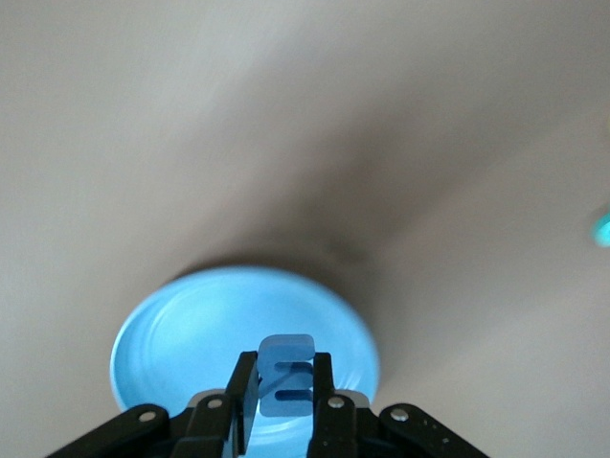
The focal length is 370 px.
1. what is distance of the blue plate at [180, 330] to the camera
~11.0 in
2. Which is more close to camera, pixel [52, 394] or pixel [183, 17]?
Pixel [183, 17]
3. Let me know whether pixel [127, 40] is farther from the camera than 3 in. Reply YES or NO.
YES
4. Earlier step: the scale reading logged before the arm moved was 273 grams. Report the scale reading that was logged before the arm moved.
The logged scale reading was 273 grams.
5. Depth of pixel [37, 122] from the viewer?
~8.9 in
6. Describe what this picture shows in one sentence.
A black gripper with light blue pads at its fingertips is over a round, light blue plate on a plain greyish surface, with a small part of a turquoise object at the right edge.
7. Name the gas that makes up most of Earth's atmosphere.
Nitrogen makes up most of Earth's atmosphere.
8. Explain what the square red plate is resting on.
The plate is actually round and light blue, and it rests on a plain greyish surface.
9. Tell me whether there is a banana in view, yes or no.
No, there is no banana in view.
